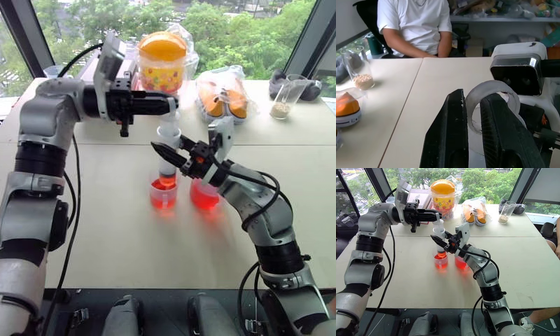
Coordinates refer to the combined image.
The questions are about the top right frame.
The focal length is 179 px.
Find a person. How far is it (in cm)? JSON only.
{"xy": [415, 18], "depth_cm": 94.6}
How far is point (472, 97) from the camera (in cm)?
9.2
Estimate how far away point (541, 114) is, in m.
0.15
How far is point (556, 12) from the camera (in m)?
1.38
